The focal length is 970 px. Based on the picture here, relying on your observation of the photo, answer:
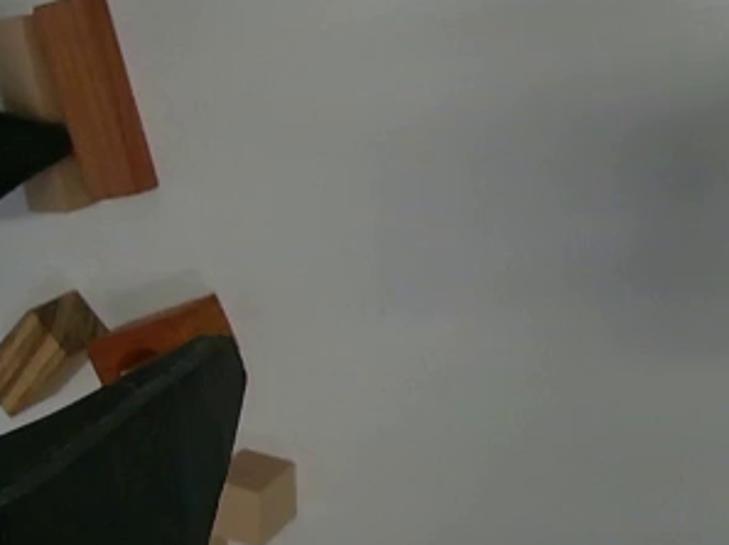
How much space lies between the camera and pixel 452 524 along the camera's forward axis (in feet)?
1.441

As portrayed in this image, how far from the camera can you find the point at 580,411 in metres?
0.390

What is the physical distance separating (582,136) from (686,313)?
0.078m

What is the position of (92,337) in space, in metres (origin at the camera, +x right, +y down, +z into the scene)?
(-0.129, 0.031, 0.498)

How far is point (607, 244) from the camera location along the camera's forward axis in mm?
362

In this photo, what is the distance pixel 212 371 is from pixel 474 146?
253 mm

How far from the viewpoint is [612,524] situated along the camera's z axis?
39.9cm

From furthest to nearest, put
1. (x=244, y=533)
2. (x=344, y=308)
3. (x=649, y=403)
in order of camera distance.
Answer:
1. (x=244, y=533)
2. (x=344, y=308)
3. (x=649, y=403)

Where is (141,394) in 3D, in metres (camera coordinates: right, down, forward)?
(-0.026, 0.014, 0.120)

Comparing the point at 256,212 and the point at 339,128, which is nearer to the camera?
the point at 339,128

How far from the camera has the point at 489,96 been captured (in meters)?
0.368

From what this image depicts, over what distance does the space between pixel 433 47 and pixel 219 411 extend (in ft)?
0.840

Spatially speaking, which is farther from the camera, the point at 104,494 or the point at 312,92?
the point at 312,92

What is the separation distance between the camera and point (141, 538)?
0.118 m

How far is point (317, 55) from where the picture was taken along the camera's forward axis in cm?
40.0

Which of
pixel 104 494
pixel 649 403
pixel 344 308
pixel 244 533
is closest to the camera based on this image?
pixel 104 494

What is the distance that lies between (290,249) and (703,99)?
0.632 ft

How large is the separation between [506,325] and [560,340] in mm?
24

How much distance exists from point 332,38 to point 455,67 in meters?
0.055

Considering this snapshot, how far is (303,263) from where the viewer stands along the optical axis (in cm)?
43.5

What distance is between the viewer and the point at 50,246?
0.508 metres

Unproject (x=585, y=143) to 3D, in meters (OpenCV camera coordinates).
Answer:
(0.083, -0.048, 0.354)

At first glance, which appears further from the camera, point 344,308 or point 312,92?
point 344,308
